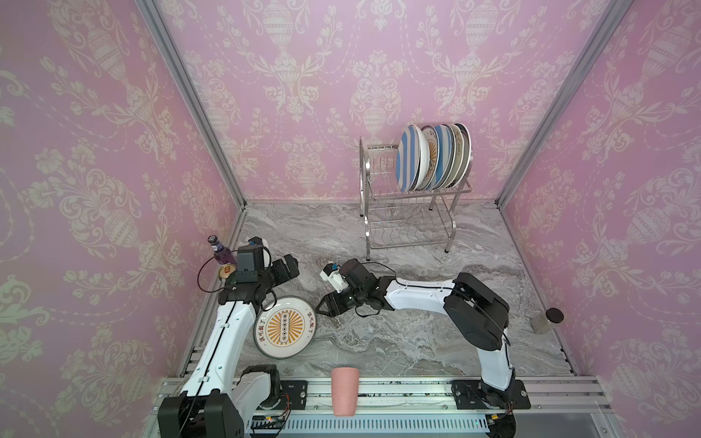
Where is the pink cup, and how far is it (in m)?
(345, 380), 0.727 m
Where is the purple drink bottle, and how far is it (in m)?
(223, 254), 0.895 m
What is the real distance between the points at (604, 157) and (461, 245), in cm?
50.2
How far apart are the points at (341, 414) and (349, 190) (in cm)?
83.7
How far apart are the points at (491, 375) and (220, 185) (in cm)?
112.8
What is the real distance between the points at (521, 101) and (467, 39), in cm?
29.4
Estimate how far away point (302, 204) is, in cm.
124.9
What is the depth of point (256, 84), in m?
0.88
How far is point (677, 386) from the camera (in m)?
0.59
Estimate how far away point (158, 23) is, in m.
0.73
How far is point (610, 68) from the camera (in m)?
0.74
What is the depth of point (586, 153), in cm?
81.8
